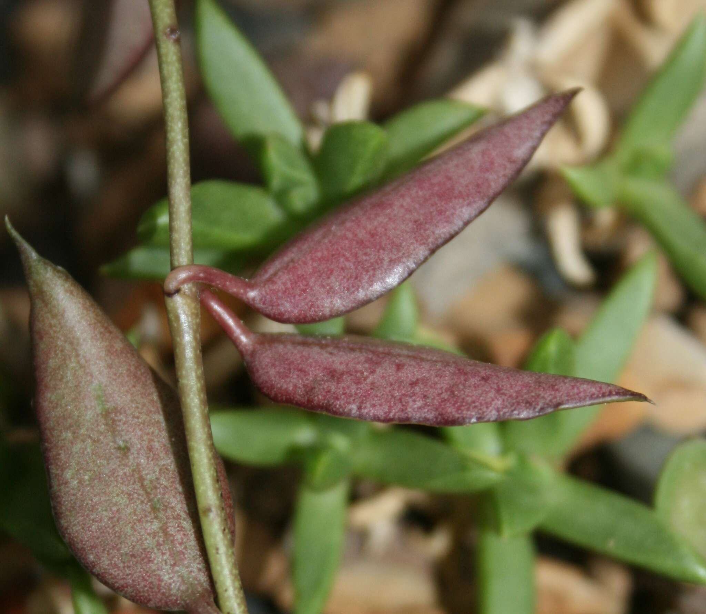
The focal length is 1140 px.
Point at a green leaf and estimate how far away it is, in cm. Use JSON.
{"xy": [608, 342], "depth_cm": 6.6}
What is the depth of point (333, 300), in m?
0.048
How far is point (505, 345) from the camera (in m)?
0.077
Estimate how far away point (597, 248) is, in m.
0.088
